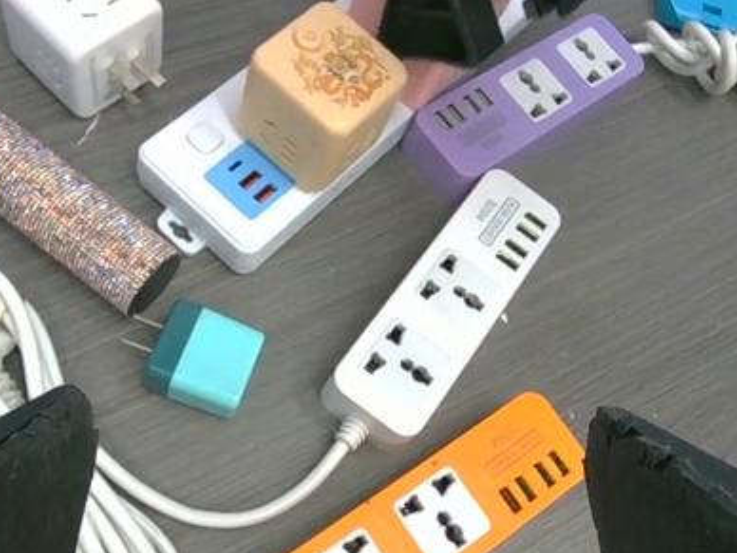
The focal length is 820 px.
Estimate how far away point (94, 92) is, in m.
0.412
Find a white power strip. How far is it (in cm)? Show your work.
Pixel: (394, 379)
Opposite edges: (403, 280), (483, 338)
Span in the image = sqrt((483 - 403)**2 + (338 - 280)**2) = 99 px
Real span ~ 4.8 cm
Distance from the camera = focal length * real span / span in the image = 820 * 4.8 / 99 = 39.8 cm
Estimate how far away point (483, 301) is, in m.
0.408
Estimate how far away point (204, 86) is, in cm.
45.3
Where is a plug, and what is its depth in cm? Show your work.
Pixel: (204, 354)
Opposite edges: (170, 400), (207, 308)
Span in the image = sqrt((207 - 170)**2 + (400 - 308)**2) = 99 px
Real span ~ 4.5 cm
Distance from the camera = focal length * real span / span in the image = 820 * 4.5 / 99 = 37.3 cm
